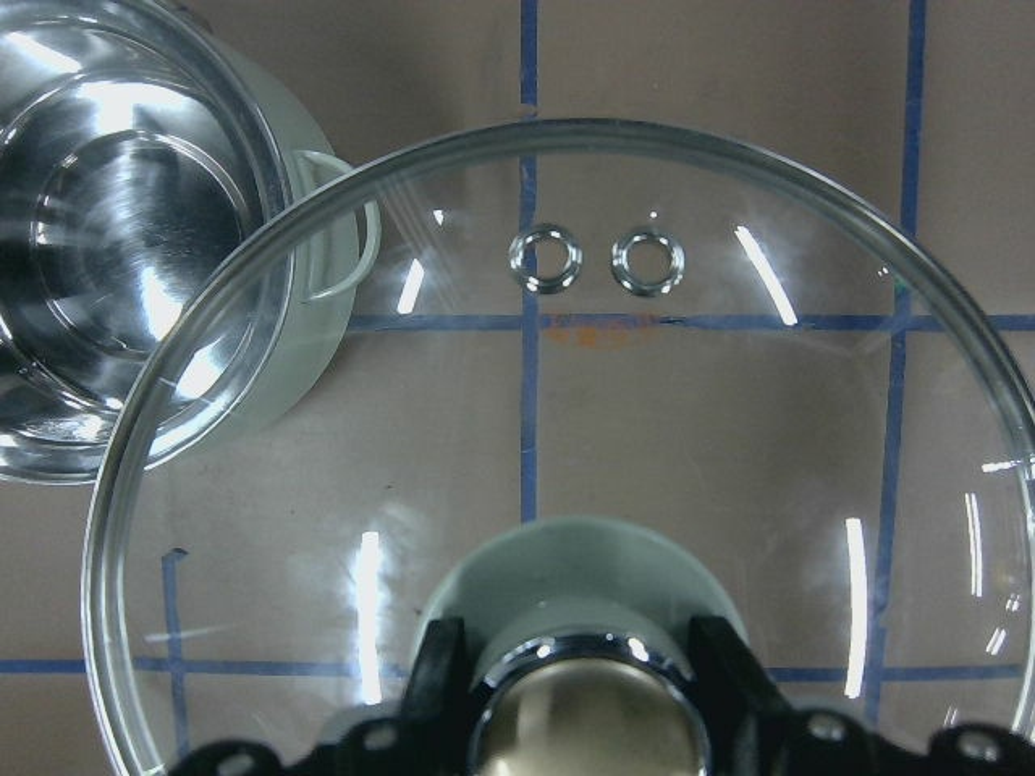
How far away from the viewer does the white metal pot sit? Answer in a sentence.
It's roughly 16.8 in from the lens.
